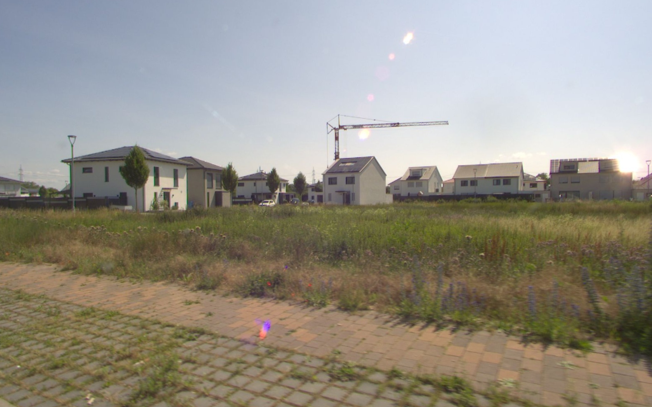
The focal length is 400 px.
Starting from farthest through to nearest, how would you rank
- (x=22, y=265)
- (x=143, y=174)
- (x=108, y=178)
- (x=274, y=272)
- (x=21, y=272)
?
(x=108, y=178) > (x=143, y=174) > (x=22, y=265) > (x=21, y=272) > (x=274, y=272)

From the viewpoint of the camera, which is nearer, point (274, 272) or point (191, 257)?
point (274, 272)

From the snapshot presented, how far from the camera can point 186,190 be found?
5494 centimetres

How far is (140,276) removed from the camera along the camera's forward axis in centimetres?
735

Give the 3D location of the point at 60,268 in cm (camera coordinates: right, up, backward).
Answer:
(-569, -135, -848)

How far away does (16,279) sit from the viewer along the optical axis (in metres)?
7.49

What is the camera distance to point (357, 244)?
13.0 meters

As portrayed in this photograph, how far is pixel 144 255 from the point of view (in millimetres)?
8092

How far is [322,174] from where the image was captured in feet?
252

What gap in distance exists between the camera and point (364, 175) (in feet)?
245

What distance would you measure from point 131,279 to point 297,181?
71872 mm

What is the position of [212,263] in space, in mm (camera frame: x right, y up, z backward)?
(-2136, -1074, -7498)

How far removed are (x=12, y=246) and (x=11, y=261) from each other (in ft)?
3.32

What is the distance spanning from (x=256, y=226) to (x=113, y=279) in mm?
10000

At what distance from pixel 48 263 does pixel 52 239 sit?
202 centimetres

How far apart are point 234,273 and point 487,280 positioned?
411cm

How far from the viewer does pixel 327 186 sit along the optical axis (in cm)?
7620

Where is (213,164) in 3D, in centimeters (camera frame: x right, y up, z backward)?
(-1892, 621, -6727)

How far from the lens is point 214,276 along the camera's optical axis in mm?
6812

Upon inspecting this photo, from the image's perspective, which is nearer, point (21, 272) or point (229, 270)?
point (229, 270)

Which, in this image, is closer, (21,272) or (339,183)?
(21,272)

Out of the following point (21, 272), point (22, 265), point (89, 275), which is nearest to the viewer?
point (89, 275)

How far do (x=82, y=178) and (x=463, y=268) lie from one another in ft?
172
